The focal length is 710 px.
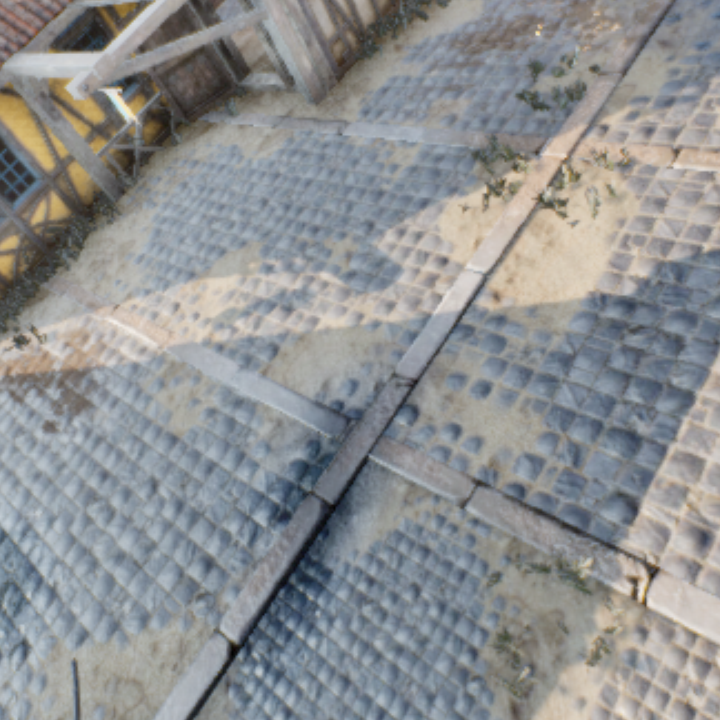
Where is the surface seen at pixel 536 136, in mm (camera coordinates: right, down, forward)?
(2049, -2687, 8550)

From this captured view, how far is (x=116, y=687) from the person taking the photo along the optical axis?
6.49 meters

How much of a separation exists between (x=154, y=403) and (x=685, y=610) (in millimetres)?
5709

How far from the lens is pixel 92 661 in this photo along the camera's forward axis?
6.74 metres

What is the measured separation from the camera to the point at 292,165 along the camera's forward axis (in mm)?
10253

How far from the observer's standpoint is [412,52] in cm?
1076

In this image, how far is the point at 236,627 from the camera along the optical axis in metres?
6.33

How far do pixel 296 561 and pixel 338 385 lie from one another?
185cm

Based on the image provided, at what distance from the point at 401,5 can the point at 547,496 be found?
852 cm

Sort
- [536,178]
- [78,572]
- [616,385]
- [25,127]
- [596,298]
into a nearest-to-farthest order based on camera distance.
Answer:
[616,385]
[596,298]
[78,572]
[536,178]
[25,127]

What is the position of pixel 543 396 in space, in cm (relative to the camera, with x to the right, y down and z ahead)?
(156, 28, 657)

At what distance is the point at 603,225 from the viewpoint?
24.3 feet

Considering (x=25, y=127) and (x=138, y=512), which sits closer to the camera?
(x=138, y=512)

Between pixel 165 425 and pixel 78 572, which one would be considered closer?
pixel 78 572

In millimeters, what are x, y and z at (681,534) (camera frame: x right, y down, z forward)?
(2221, 1191, 5561)

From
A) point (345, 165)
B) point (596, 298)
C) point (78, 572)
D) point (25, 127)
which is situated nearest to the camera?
point (596, 298)

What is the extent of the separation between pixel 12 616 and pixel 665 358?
6.84m

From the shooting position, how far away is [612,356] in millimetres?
6551

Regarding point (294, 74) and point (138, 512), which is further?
point (294, 74)

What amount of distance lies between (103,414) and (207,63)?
669 cm

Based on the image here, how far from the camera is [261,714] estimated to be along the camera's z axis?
5.93 metres

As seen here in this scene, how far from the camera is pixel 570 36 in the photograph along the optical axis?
9416mm

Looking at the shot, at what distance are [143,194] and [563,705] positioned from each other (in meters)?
9.54
